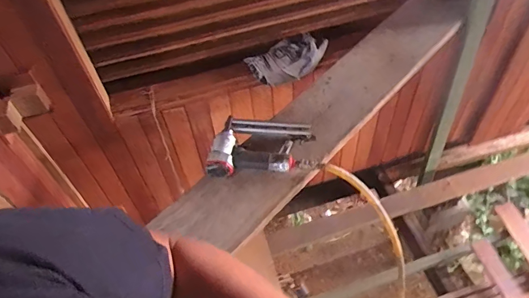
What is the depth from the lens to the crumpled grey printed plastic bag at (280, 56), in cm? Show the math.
Opposite edges: (254, 77), (328, 40)
True size across the line of sight ≈ 24.5 cm
Apparent size = sqrt((328 - 254)^2 + (77 - 40)^2) = 83 px
Focal length ≈ 400 px
Distance = focal length * true size / apparent size = 400 * 24.5 / 83 = 118.1 cm
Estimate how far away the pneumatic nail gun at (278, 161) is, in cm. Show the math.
Opposite edges: (210, 147), (315, 139)
True size across the line of sight ≈ 24.8 cm
Apparent size = sqrt((315 - 210)^2 + (147 - 139)^2) = 105 px
Distance = focal length * true size / apparent size = 400 * 24.8 / 105 = 94.5 cm
